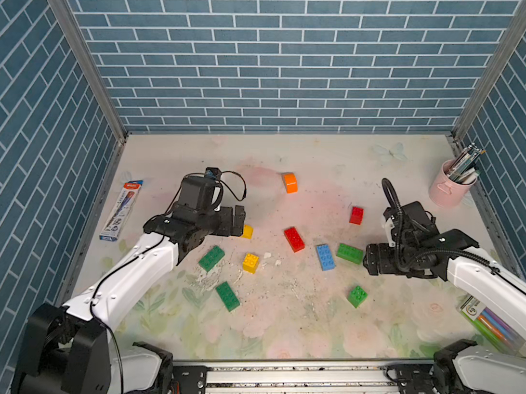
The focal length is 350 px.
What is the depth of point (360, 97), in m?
1.158
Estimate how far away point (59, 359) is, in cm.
44.3
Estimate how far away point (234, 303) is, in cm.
85.7
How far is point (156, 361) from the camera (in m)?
0.636
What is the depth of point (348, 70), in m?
1.079
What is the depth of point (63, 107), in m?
0.944
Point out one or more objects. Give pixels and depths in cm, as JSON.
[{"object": "green long lego", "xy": [225, 291], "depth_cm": 87.2}, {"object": "pen package box", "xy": [126, 197], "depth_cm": 104.6}, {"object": "red long lego brick", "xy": [296, 242], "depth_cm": 96.2}, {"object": "pink pen cup", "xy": [444, 191], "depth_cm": 100.1}, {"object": "orange half-round lego", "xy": [289, 178], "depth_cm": 110.2}, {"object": "pens in cup", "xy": [464, 169], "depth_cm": 98.2}]
